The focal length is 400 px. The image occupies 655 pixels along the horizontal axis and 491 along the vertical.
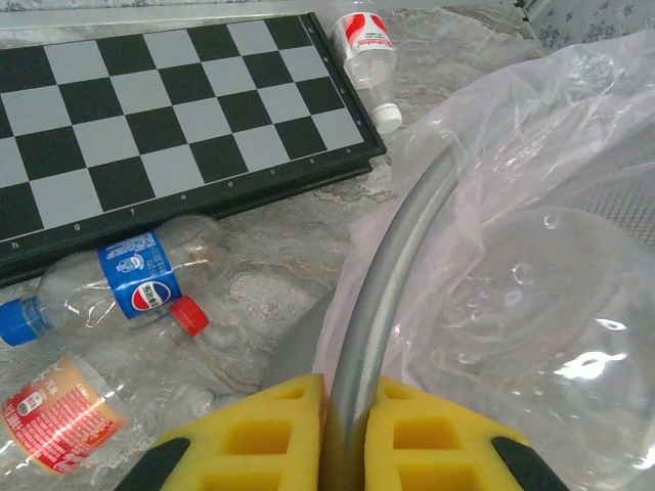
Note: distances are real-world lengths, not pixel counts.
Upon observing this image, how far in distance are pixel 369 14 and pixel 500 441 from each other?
45.5 centimetres

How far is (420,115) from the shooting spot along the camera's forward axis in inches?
19.09

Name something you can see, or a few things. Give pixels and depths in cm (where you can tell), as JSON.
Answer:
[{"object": "clear bottle", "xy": [144, 292]}, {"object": "red-labelled bottle", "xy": [365, 35], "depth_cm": 41.2}, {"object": "checkerboard", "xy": [155, 123], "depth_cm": 33.8}]

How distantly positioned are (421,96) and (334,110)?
0.508 feet

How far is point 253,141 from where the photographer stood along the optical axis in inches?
14.17

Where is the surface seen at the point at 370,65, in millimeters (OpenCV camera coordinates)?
(40, -189, 420)

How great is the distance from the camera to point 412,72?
504mm

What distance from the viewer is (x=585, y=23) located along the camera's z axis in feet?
2.005

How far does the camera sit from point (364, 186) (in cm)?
42.8

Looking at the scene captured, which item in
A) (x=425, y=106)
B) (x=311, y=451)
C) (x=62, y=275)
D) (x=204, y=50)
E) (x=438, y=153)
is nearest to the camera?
(x=311, y=451)

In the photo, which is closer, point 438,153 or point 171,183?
point 438,153

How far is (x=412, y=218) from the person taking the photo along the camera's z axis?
9.2cm

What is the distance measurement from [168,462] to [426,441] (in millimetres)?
42

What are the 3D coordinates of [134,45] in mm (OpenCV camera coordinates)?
(-177, -180, 356)

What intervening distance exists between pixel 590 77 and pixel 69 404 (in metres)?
0.311

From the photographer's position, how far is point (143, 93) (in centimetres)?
34.4

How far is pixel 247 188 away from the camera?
1.129 ft

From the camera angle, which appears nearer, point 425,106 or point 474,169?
point 474,169
